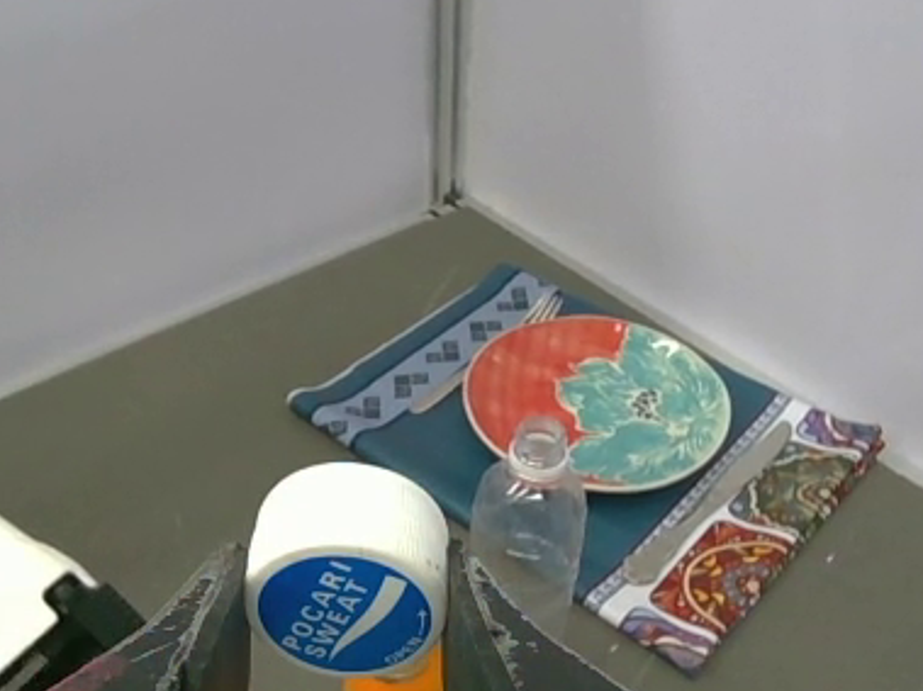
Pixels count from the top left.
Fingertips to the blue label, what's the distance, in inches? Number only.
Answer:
0.7
